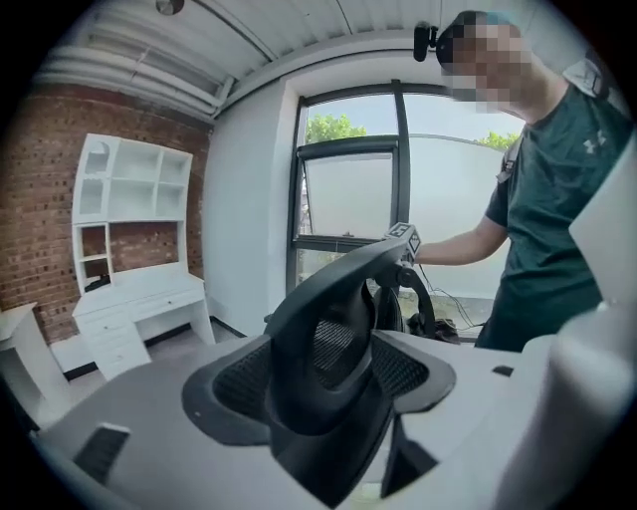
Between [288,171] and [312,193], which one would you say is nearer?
[288,171]

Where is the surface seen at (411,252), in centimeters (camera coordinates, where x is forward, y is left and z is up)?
(36.3, -24.0, 1.0)

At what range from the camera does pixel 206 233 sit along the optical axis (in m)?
1.49

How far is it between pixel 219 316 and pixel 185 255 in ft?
2.85

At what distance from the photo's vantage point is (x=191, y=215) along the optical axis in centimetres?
138.0

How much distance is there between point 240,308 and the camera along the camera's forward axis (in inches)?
53.99

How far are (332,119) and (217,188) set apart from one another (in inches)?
53.19

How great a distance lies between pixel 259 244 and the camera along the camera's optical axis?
114.6 centimetres

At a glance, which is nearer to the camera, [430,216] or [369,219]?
[430,216]

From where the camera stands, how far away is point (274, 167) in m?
1.04

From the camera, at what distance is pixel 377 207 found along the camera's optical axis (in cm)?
118.0

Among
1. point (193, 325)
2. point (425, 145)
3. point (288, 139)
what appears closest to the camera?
point (425, 145)

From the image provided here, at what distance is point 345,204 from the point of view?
1.28 metres

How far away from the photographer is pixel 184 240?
1.15 meters

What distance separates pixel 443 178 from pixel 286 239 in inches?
53.39

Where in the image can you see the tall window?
(353, 194)

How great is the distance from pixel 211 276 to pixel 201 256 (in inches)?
11.75

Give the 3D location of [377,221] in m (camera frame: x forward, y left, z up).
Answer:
(1.203, -0.479, 0.293)
